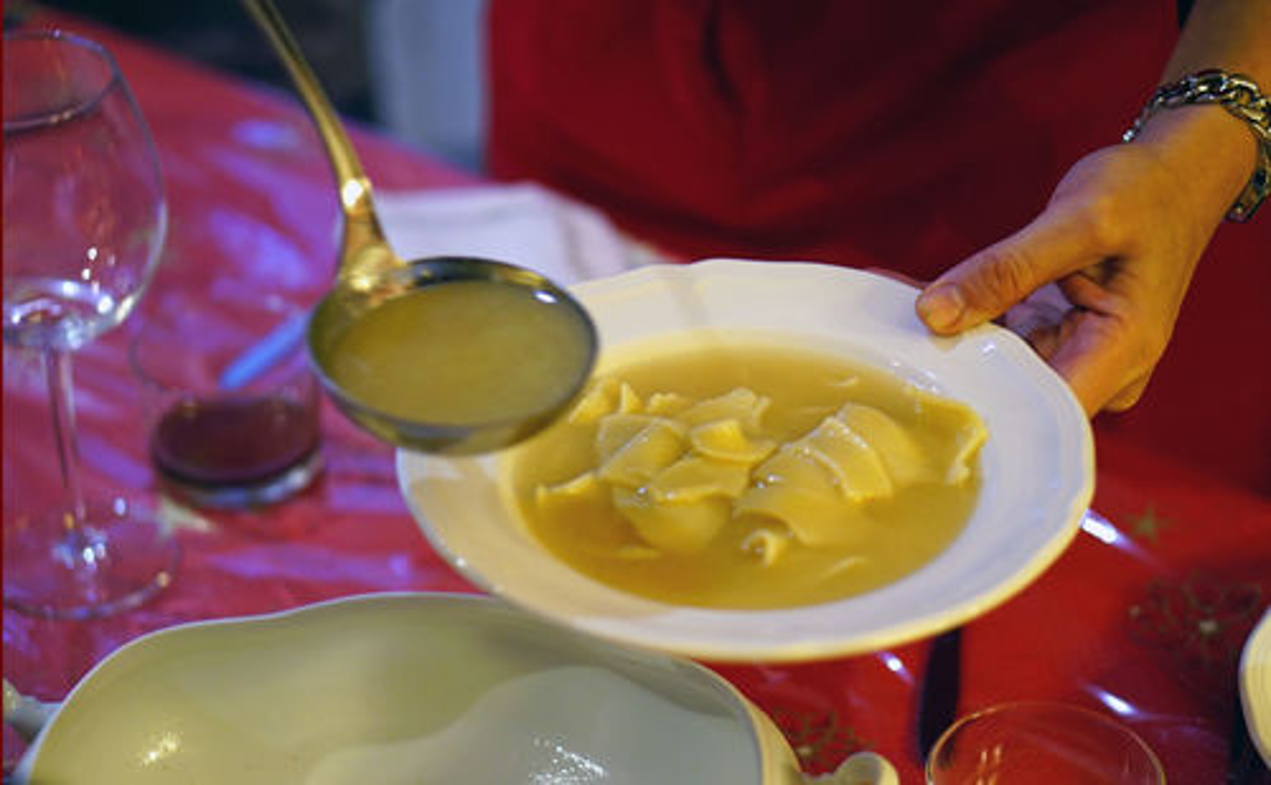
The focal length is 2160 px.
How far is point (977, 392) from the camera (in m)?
0.76
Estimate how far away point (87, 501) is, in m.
0.95
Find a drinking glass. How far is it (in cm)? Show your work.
Position in the image: (1040, 748)
Endpoints: (934, 748), (1155, 755)
Size in the image = sqrt((1155 - 934)^2 + (755 - 748)^2) = 221 px
True size: about 7.8 cm
Distance from the camera = focal length * true size / size in the image = 2160 * 7.8 / 221 = 76.2 cm
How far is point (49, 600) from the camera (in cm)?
89.0
